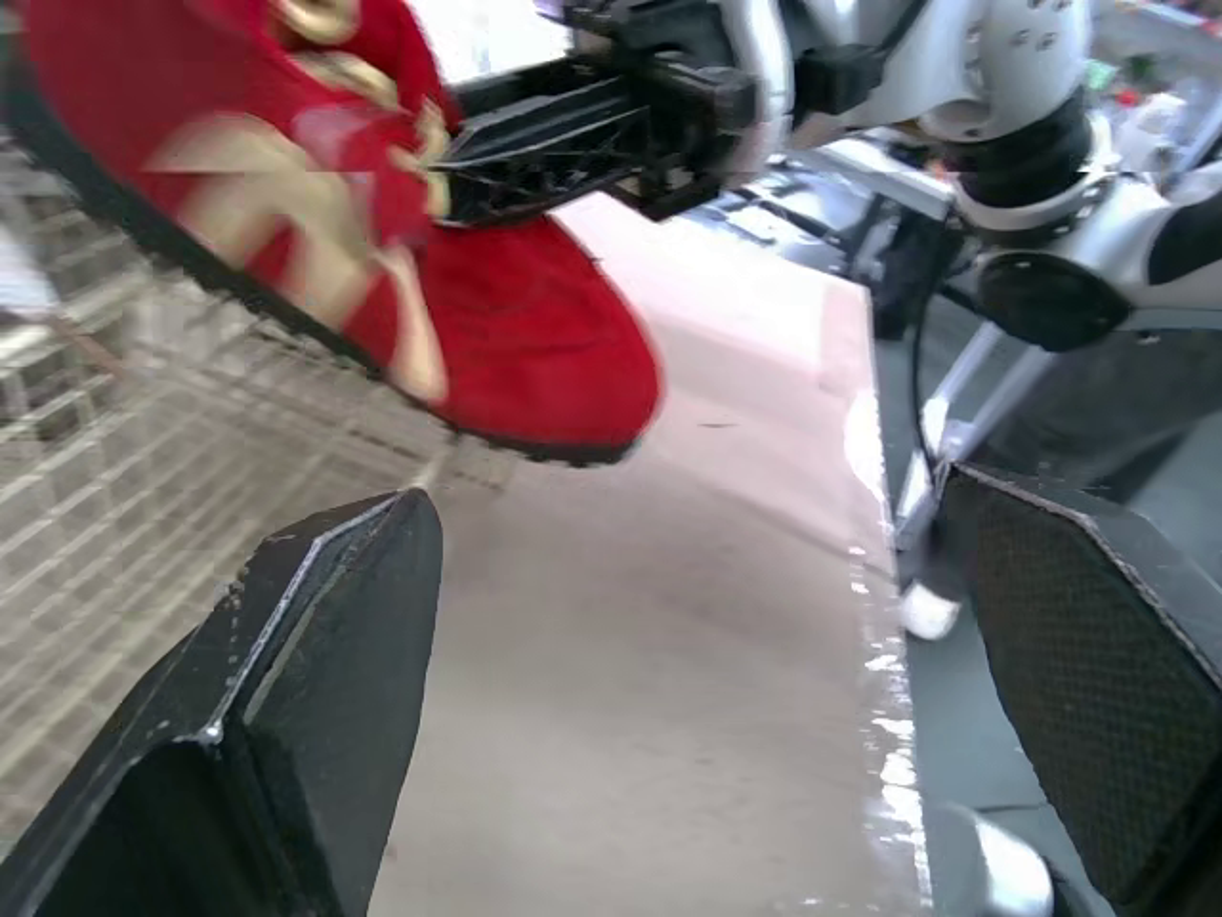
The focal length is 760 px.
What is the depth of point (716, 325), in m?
0.546
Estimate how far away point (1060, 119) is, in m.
0.282
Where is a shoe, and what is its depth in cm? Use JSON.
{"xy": [260, 138], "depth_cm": 14.4}
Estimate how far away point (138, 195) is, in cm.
14.5
